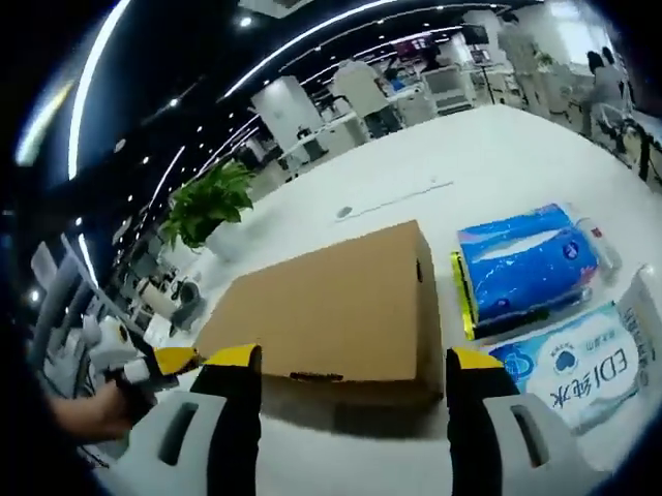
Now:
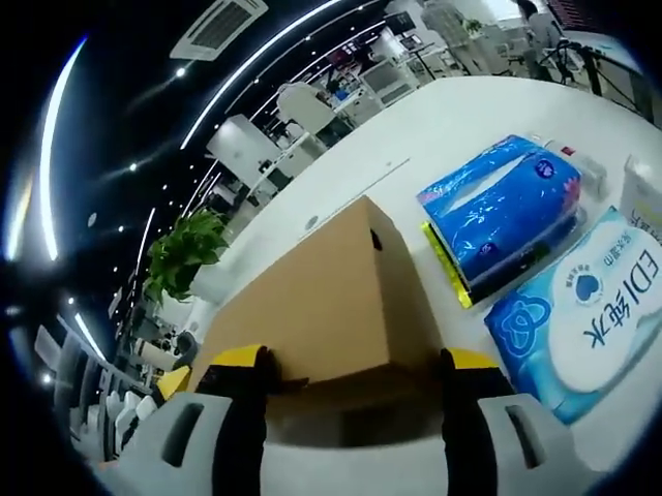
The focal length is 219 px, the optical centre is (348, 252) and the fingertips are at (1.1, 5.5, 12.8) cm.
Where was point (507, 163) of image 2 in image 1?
[541, 233]
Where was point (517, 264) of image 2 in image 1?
[521, 316]
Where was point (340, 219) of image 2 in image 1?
[386, 236]
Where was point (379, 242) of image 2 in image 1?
[420, 273]
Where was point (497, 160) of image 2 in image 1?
[533, 227]
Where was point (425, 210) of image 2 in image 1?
[461, 248]
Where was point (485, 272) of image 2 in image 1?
[494, 317]
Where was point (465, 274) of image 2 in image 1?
[478, 315]
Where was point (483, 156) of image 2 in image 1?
[523, 217]
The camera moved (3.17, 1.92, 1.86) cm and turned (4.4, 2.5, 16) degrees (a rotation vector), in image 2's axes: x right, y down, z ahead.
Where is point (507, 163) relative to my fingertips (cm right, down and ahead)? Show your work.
In image 1: (541, 233)
Lens distortion: large, but it mostly cancels out here
Corrected for the turn = (541, 233) rotated by (-4.4, -2.5, -16) degrees = (513, 201)
Disparity in y = 201 - 163 = 38 px
Pixels from centre = 201 - 252 = -51 px
Depth = (focal length * move down - pixels from centre * move ahead) / disparity = (219 * 1.92 - (-51) * 1.86) / 38 = (420.48 - (-94.86)) / 38 = 515.34 / 38 = 13.6 cm
Right of the camera ≈ 13.4 cm
Down from the camera ≈ -7.5 cm
From the fingertips = (right, down, depth) - fingertips = (13.4, -7.5, 13.6) - (1.1, 5.5, 12.8) = (12.3, -13.0, 0.8) cm
Would closing now pinch that exact spot? no
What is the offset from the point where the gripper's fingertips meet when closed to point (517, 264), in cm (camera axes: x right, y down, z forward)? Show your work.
In image 1: (521, 316)
Lens distortion: too large to triangulate
Estimated depth ≈ 13.3 cm
Right of the camera ≈ 13.3 cm
Down from the camera ≈ 0.9 cm
From the fingertips = (right, down, depth) - fingertips = (13.3, 0.9, 13.3) - (1.1, 5.5, 12.8) = (12.2, -4.6, 0.5) cm
Would closing now pinch that exact spot? no
